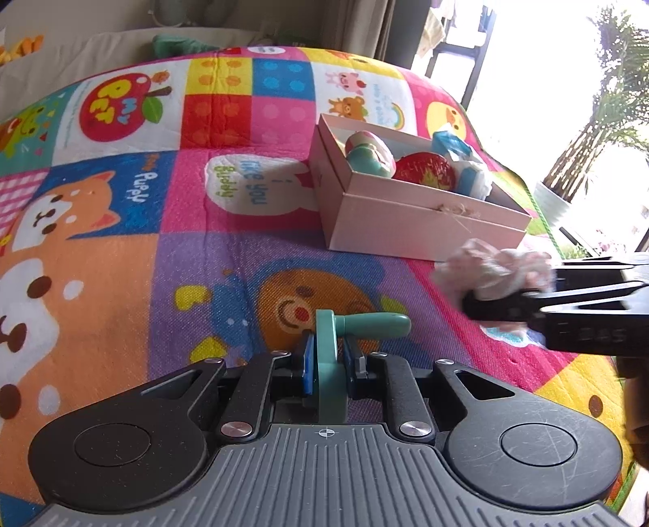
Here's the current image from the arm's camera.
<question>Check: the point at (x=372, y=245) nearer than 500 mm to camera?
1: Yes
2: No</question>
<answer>1</answer>
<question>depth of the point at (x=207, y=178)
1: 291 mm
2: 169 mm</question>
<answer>1</answer>
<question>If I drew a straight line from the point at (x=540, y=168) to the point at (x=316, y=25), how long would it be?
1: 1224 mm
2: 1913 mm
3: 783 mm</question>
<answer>2</answer>
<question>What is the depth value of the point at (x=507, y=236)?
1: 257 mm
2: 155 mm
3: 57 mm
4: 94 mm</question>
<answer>1</answer>
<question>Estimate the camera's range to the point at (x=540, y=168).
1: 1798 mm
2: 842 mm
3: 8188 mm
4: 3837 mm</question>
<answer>1</answer>
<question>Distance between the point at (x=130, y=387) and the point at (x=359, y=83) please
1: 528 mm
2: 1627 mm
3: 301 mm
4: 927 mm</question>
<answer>1</answer>
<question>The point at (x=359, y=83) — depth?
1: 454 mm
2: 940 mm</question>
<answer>1</answer>
